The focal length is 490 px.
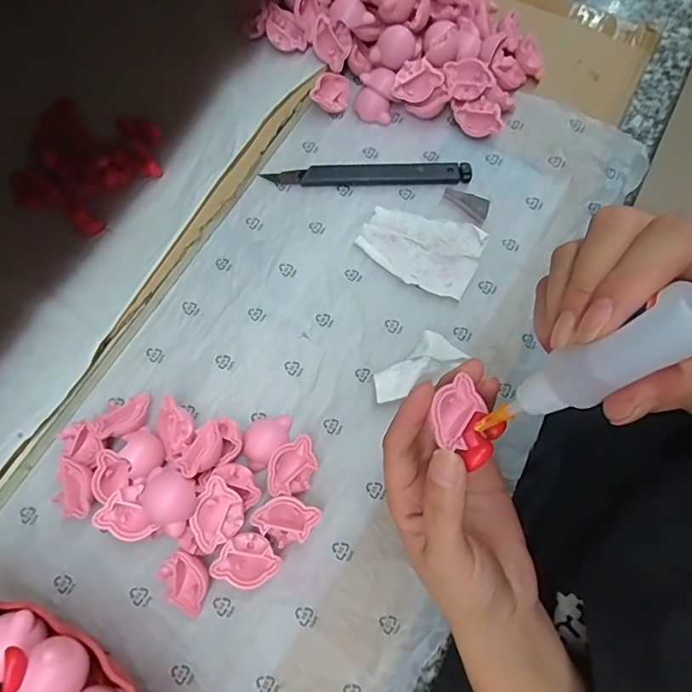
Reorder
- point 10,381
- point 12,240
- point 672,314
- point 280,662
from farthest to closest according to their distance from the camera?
point 12,240 → point 10,381 → point 280,662 → point 672,314

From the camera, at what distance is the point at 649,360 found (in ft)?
0.474

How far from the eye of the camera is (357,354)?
12.56 inches

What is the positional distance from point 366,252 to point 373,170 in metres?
0.067

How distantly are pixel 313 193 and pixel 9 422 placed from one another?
9.69 inches

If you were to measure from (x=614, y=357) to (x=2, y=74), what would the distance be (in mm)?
621

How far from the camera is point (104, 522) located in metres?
0.264

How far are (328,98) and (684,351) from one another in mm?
323

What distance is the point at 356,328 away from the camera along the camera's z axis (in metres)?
0.324

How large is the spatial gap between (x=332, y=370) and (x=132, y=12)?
0.403 meters

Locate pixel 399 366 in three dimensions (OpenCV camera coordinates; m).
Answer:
(0.034, 0.013, 0.306)

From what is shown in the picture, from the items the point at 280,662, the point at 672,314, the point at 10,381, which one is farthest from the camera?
the point at 10,381

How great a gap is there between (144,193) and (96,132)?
59mm

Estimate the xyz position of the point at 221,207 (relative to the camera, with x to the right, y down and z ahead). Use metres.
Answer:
(-0.087, -0.096, 0.343)

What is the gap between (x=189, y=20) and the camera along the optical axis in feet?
1.450

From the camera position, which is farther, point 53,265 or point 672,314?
point 53,265

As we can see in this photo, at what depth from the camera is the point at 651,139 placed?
387 mm

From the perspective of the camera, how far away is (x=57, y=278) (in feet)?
1.061

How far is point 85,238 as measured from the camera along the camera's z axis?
33.5 centimetres

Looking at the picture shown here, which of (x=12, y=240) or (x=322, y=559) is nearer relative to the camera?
(x=322, y=559)

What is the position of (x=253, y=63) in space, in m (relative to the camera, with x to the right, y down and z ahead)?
(-0.071, -0.217, 0.377)

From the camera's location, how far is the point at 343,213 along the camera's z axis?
0.355 meters

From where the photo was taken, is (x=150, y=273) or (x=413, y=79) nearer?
(x=150, y=273)
